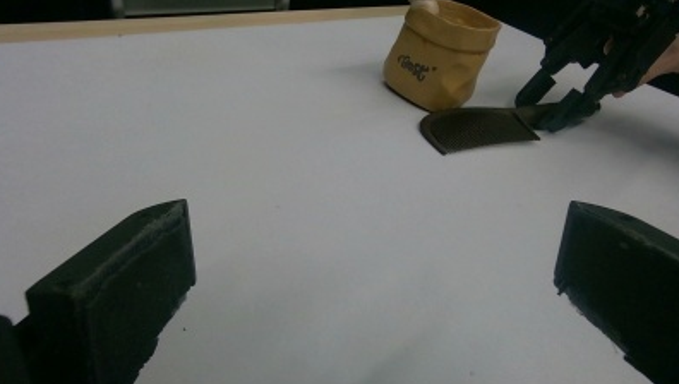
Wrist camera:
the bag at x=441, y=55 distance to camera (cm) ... 29.8
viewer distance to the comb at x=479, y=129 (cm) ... 31.4
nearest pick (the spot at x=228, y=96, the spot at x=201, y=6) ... spot at x=228, y=96
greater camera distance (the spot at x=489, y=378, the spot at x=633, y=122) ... spot at x=633, y=122
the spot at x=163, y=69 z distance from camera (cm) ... 30.1
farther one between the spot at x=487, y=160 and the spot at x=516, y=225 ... spot at x=487, y=160
